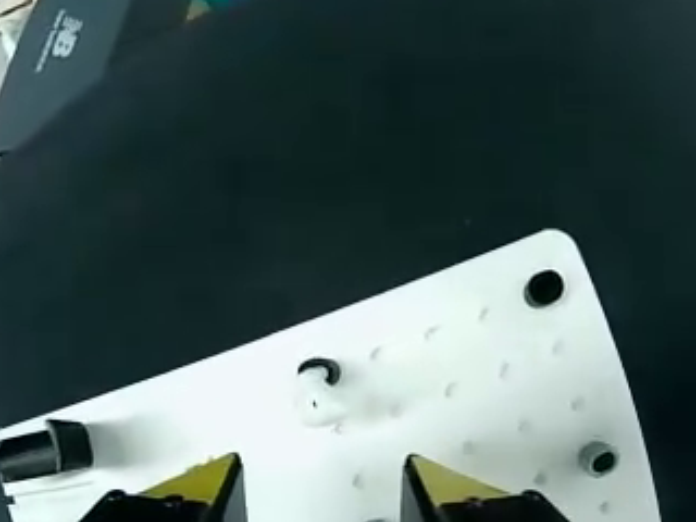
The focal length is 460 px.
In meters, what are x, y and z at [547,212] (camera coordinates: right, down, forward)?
(0.075, -0.019, 0.160)

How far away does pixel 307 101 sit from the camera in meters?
0.19

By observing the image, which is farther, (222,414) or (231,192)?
(231,192)

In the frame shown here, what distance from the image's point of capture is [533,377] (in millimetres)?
140

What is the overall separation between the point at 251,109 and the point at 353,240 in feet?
0.27

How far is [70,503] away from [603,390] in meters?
0.23

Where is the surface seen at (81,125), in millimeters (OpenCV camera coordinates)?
(-155, -82, 229)

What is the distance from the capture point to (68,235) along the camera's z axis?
8.27 inches

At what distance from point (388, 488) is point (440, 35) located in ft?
0.62

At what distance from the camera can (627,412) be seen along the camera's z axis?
0.426ft

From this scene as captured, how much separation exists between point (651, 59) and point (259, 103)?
186mm

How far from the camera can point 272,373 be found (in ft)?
0.53

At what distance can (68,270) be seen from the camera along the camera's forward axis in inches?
8.06

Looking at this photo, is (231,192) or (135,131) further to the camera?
(135,131)

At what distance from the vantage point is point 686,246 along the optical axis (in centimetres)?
14.5

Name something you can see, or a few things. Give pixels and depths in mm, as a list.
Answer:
- small white earbud [316,377]: 145 mm

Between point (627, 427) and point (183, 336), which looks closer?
point (627, 427)

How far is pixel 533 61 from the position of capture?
17.6 centimetres
